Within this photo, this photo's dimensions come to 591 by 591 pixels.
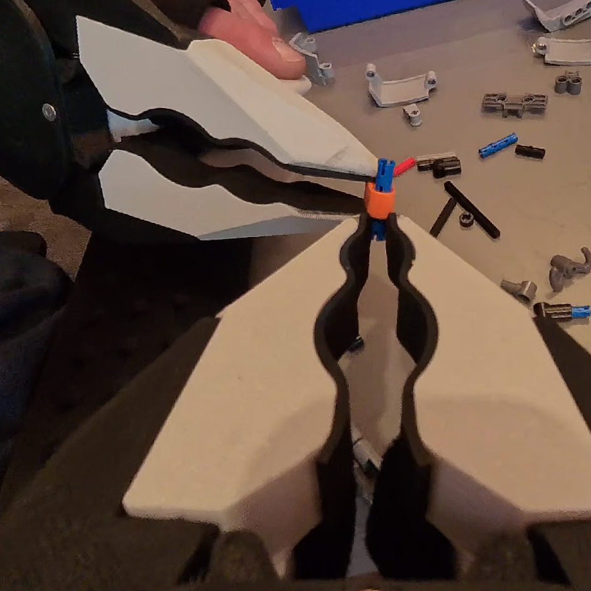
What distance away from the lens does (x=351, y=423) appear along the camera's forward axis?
22.4 centimetres

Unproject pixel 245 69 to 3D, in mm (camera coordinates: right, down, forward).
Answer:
(-12, -66, 151)

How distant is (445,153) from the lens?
0.940ft

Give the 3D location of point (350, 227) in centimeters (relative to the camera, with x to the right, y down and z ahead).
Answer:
(1.5, -1.7, 12.2)

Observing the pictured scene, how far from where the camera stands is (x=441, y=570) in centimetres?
18.4

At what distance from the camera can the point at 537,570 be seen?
0.06 meters

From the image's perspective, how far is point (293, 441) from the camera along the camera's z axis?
74 mm

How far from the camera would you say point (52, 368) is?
268mm

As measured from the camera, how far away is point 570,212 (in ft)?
0.80

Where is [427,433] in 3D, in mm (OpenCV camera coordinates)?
(19, 19, 72)

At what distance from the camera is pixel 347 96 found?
0.35m

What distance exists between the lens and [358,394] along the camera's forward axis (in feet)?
0.76
